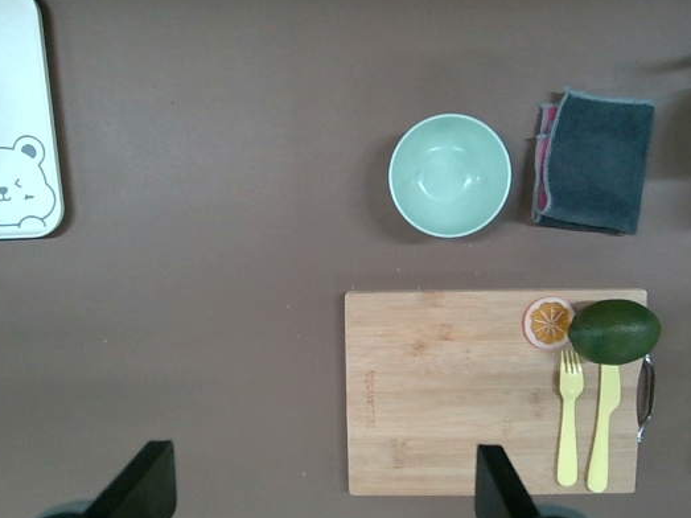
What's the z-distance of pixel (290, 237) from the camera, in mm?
About 574 mm

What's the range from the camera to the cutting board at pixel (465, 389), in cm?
About 56.4 cm

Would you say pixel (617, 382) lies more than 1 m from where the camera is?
No

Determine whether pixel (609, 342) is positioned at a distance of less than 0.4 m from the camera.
No

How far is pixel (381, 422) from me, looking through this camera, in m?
About 0.575 m

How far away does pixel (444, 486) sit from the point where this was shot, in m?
About 0.579 m

